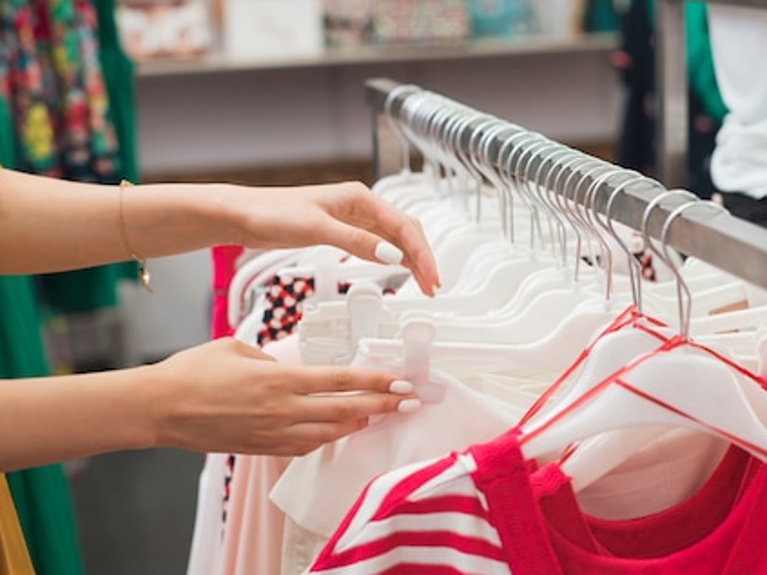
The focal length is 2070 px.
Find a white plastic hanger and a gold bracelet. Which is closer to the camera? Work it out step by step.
White plastic hanger: at (655, 403), depth ≈ 119.6 cm
Gold bracelet: at (129, 245), depth ≈ 150.4 cm
Compare the depths: 119.6 < 150.4
Closer to the camera: white plastic hanger
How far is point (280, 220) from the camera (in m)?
1.414
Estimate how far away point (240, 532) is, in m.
1.444
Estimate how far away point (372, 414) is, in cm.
127.8
